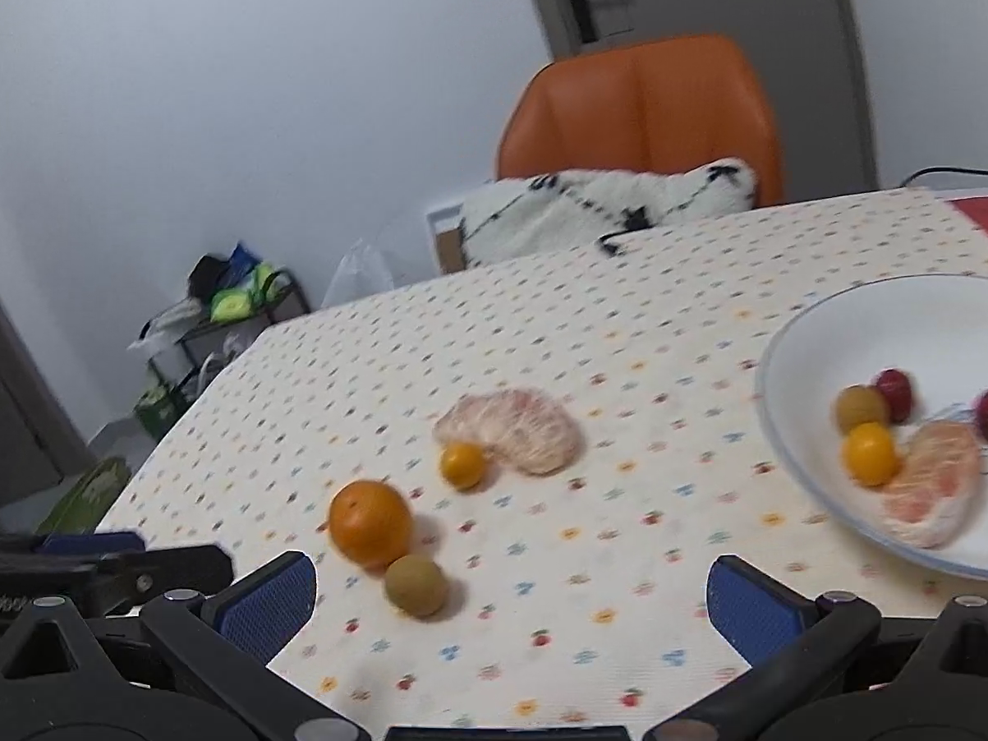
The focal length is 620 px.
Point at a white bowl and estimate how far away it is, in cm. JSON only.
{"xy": [984, 313], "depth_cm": 25.2}
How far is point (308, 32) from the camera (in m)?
1.48
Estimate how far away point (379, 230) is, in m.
1.83
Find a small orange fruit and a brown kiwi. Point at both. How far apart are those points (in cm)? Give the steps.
Small orange fruit: at (464, 465), depth ≈ 30.6 cm
Brown kiwi: at (415, 586), depth ≈ 24.3 cm
Offset in the image plane ≈ 4.8 cm
Depth offset = 30.6 − 24.3 = 6.3 cm
Distance = √(offset in the image plane² + depth offset²) = √(4.8² + 6.3²) = 7.9 cm
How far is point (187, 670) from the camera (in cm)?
6.5
